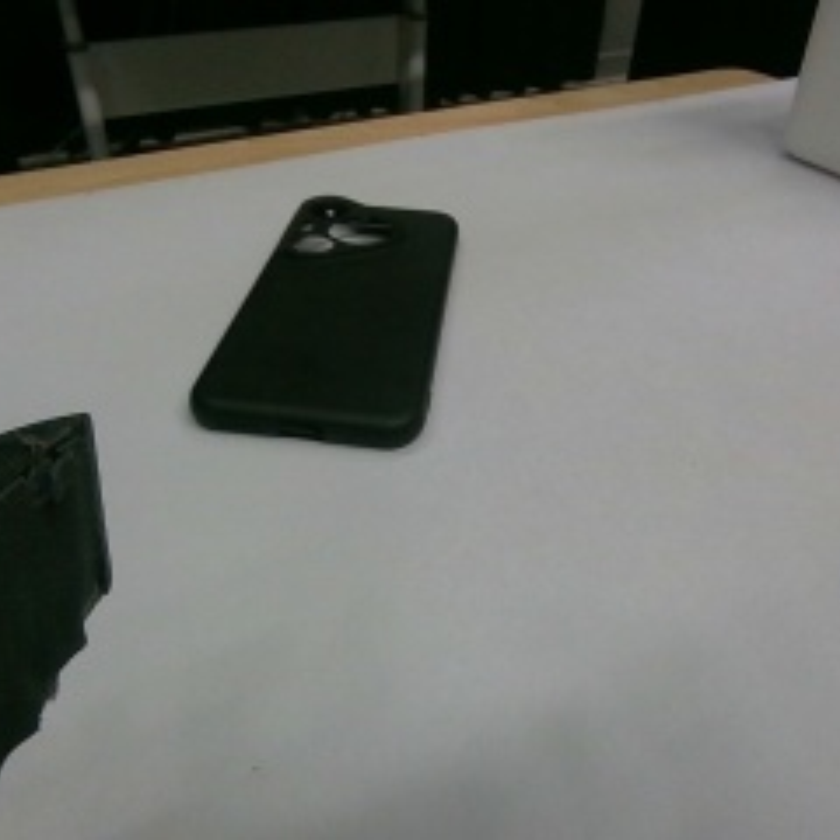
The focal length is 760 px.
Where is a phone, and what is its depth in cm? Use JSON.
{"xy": [316, 376], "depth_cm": 25.6}
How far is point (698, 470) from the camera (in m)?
0.241
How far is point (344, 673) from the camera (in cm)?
18.2
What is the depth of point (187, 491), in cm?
22.7
